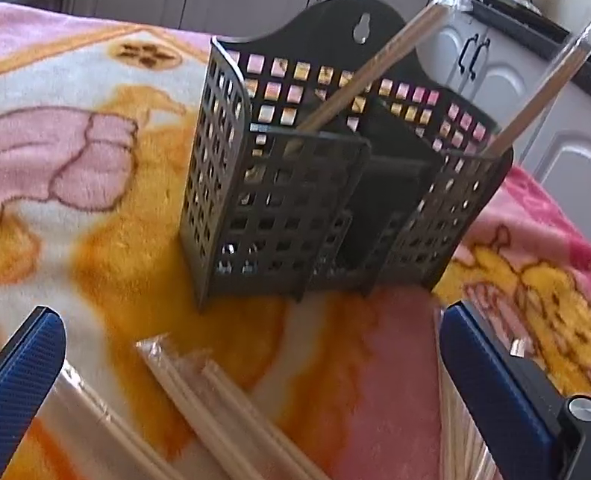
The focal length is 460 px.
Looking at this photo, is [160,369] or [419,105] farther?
[419,105]

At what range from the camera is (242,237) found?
0.221m

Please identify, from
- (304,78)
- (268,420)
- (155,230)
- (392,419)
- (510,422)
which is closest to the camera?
(510,422)

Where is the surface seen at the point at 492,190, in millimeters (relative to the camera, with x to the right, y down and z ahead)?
(124, -28, 269)

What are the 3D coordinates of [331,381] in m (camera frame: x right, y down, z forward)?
(0.020, 0.073, 0.231)

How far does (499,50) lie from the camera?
1.027 meters

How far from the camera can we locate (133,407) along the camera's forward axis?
0.599ft

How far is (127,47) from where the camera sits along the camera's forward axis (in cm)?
48.4

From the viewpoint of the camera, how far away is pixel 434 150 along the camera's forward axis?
0.765ft

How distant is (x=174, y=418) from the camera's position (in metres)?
0.187

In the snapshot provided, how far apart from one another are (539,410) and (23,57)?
1.644 feet

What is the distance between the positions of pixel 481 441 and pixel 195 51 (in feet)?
1.698

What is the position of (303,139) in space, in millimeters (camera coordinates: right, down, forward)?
(4, -42, 193)

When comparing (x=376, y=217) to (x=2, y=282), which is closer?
(x=2, y=282)

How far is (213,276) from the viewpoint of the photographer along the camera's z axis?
0.230m

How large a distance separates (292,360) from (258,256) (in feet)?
0.187

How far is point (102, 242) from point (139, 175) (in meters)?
0.075

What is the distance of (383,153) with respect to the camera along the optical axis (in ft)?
0.871

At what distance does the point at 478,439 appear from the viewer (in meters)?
0.225

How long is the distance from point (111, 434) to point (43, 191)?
167mm

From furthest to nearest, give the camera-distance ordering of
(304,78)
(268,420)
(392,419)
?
(304,78), (392,419), (268,420)

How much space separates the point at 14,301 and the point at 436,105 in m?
0.284
